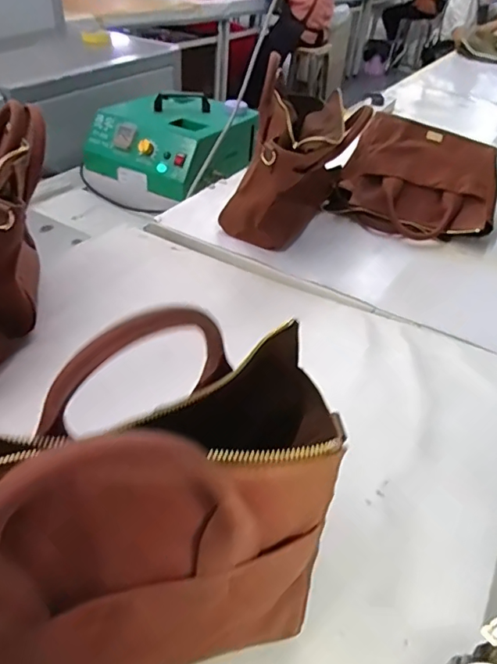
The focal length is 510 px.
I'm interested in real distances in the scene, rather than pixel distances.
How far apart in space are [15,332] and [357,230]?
1.941 ft

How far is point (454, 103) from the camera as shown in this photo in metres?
1.881

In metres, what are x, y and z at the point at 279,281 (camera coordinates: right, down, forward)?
(0.045, -0.073, 0.737)

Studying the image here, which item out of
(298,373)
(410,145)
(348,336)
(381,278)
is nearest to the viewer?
(298,373)

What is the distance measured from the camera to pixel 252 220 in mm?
775

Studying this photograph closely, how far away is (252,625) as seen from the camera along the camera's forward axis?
318mm

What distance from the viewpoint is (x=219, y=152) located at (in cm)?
124.4

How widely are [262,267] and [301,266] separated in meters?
0.073

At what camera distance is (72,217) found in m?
1.159

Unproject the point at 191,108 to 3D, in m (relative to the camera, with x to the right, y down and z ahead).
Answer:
(-0.142, -0.552, 1.263)

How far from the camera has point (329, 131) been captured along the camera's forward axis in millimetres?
787

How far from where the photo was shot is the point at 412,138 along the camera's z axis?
0.943m

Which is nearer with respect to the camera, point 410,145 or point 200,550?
point 200,550

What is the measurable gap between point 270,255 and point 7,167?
403 mm

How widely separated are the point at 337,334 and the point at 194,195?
0.440 meters

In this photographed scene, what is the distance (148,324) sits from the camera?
253 mm

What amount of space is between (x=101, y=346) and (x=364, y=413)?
1.284 ft

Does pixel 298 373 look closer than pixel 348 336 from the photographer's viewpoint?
Yes

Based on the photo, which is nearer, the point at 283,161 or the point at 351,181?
the point at 283,161

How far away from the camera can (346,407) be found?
57.2cm

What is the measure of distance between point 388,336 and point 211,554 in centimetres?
48.8

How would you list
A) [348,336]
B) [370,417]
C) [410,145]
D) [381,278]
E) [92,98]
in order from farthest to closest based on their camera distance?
[92,98] > [410,145] > [381,278] > [348,336] > [370,417]

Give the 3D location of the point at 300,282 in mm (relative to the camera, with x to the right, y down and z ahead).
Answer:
(75, -71, 737)
